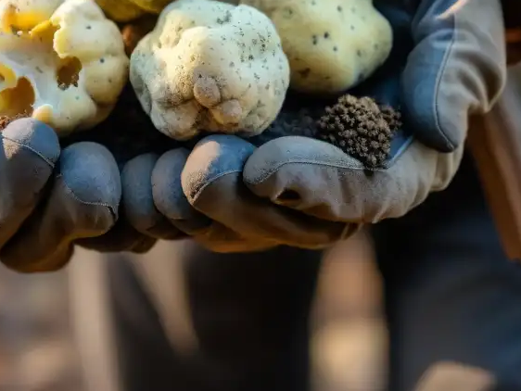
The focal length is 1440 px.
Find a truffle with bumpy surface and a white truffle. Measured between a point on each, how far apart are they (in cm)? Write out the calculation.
Truffle with bumpy surface: at (209, 70), depth ≈ 53.8 cm
White truffle: at (48, 59), depth ≈ 57.4 cm
Difference in the image plane ≈ 6.3 cm
Depth difference = 57.4 - 53.8 = 3.6 cm
Total distance = sqrt(difference in the image plane^2 + depth difference^2) = sqrt(6.3^2 + 3.6^2) = 7.3 cm
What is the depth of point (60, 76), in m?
0.573
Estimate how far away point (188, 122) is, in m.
0.543
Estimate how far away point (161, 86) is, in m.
0.546
